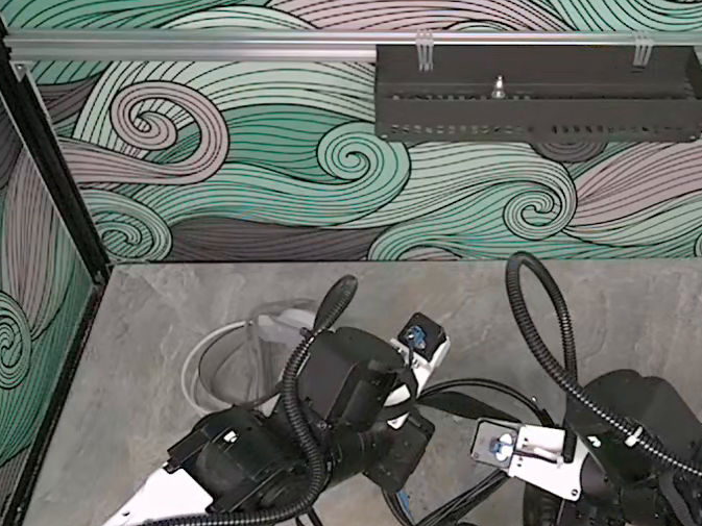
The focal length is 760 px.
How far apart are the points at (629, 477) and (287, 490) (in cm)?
22.3
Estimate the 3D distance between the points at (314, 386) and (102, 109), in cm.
74.9
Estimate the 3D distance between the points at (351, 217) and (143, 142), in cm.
32.7
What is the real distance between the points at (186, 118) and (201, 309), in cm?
29.2
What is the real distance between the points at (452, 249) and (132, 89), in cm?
54.7
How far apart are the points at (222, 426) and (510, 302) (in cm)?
21.0
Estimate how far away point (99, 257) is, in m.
1.245
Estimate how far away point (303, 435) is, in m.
0.524
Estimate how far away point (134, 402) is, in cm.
107.6
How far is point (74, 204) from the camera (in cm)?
117.0
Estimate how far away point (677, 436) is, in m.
0.476
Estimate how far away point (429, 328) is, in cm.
63.7
